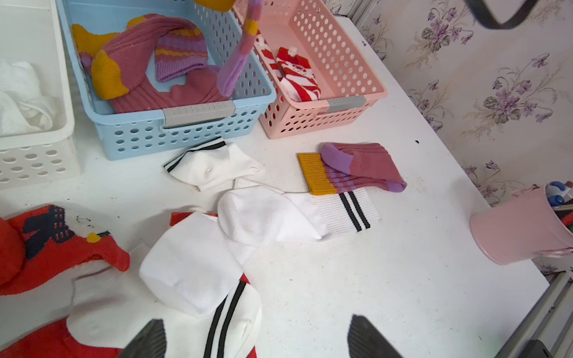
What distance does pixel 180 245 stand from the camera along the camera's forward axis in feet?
0.783

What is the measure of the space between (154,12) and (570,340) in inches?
33.90

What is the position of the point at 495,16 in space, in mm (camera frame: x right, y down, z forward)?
(417, -307, 585)

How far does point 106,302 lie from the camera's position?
0.216 m

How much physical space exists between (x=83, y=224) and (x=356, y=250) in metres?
0.329

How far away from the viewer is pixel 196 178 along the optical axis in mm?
302

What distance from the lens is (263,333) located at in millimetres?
277

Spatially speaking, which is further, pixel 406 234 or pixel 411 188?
pixel 411 188

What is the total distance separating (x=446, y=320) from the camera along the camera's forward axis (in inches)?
15.49

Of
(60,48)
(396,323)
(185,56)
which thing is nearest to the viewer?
(60,48)

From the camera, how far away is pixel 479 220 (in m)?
0.511

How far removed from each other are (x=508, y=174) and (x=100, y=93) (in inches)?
30.46

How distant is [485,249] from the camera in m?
0.497

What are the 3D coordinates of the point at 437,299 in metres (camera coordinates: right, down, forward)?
(0.216, 0.163, 0.406)

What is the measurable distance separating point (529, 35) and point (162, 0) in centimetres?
67.9

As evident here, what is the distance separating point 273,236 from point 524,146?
0.583 m

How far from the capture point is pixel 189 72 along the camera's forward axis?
15.04 inches

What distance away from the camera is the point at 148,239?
0.268m

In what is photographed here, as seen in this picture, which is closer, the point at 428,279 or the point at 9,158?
the point at 9,158

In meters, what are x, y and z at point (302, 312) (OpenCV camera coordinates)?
(0.017, 0.145, 0.307)

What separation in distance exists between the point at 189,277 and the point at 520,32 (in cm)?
71.9

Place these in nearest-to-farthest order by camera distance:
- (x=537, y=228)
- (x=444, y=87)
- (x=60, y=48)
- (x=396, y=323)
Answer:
(x=60, y=48) → (x=396, y=323) → (x=537, y=228) → (x=444, y=87)
